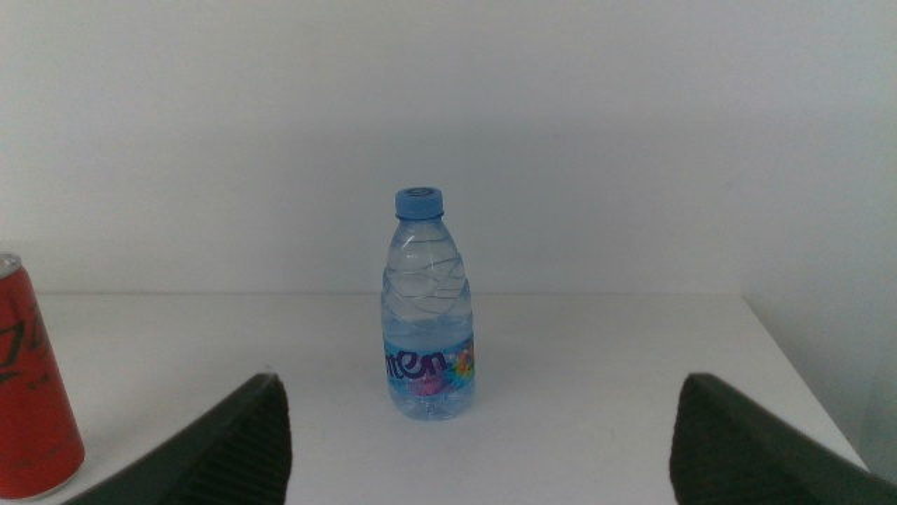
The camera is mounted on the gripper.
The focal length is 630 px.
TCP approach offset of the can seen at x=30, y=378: 9 inches.
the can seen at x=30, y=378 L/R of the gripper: Left.
